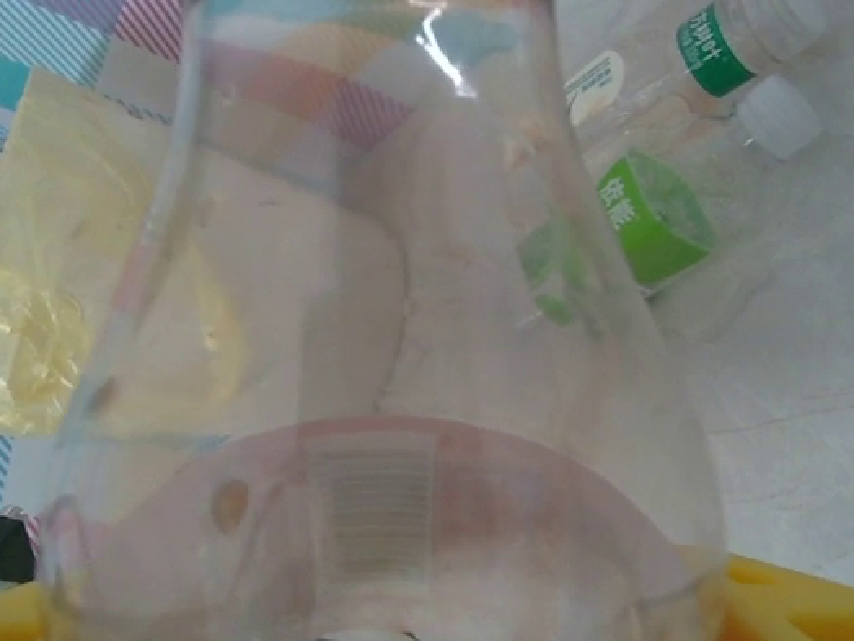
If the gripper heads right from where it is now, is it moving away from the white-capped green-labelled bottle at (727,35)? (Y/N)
N.
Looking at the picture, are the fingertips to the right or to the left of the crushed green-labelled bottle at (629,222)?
Left.
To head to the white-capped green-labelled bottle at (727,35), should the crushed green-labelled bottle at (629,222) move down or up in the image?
Up.
